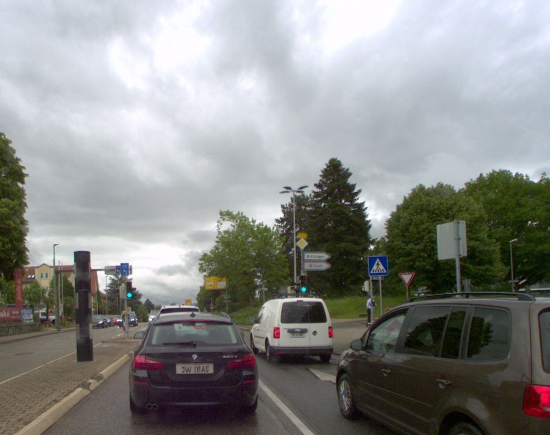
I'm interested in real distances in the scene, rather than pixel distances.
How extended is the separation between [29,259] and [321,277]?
127 ft

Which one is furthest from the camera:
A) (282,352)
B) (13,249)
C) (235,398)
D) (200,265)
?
(200,265)

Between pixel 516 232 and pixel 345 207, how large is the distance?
28156mm

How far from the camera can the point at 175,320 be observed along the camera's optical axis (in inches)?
229

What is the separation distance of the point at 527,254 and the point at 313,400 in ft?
233

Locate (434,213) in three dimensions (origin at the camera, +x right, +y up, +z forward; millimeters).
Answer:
(19241, -20, 63626)

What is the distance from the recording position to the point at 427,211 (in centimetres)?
5670

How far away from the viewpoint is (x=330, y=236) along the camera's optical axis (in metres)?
60.6

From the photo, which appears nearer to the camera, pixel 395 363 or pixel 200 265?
pixel 395 363

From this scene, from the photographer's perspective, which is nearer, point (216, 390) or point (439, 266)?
point (216, 390)

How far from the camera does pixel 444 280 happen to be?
55.5 m

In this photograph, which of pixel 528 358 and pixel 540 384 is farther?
pixel 528 358

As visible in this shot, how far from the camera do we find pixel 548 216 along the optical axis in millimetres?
68217

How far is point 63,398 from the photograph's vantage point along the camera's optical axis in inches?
244

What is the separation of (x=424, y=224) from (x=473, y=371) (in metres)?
53.8

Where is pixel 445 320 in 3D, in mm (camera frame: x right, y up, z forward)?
(1464, -929, 4308)

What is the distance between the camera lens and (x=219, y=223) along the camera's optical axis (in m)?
56.4

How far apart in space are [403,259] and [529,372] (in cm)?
5370

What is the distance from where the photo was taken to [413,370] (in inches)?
176

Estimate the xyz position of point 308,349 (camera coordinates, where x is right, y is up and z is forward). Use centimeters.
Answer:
(84, -343, 1188)

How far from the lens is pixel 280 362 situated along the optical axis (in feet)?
40.2

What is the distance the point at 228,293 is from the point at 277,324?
53561mm

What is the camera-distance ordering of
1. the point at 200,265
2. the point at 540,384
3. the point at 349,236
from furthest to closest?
the point at 349,236, the point at 200,265, the point at 540,384
